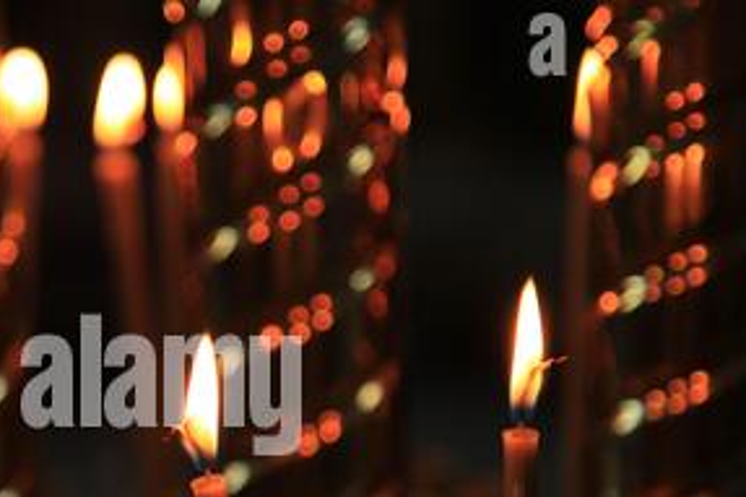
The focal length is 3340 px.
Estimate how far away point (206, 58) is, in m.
0.715
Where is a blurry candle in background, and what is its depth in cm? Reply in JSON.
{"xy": [580, 352], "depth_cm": 72.7}
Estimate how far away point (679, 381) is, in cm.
70.9
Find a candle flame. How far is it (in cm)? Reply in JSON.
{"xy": [526, 352], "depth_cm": 62.9}
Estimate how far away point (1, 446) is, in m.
0.750
